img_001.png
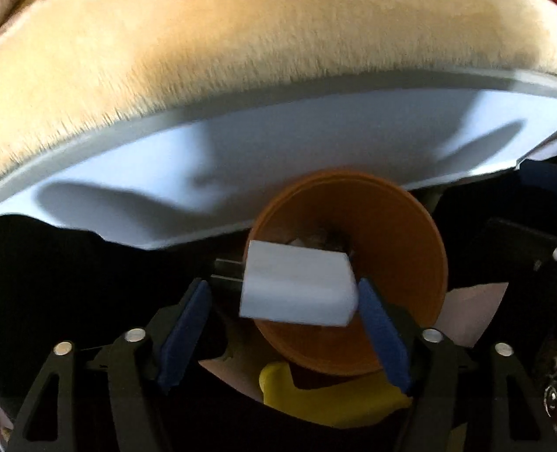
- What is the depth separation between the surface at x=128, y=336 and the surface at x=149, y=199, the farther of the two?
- around 8.3 inches
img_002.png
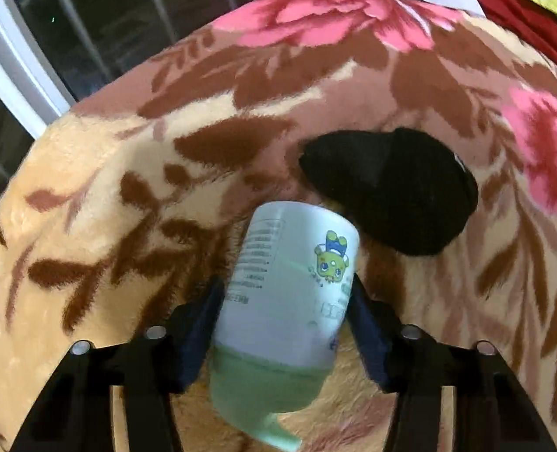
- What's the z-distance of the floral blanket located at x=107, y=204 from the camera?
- around 5.9 inches
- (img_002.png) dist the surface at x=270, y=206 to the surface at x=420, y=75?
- around 7.2 inches
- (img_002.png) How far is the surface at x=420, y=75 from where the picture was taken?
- around 6.8 inches
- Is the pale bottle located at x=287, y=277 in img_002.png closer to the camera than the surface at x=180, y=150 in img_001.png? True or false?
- true
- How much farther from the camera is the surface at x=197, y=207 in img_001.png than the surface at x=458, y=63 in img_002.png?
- 6.4 inches
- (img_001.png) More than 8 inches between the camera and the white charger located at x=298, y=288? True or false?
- false
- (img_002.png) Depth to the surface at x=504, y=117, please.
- around 5.8 inches
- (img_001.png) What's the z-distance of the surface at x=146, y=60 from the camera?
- around 3.4 inches
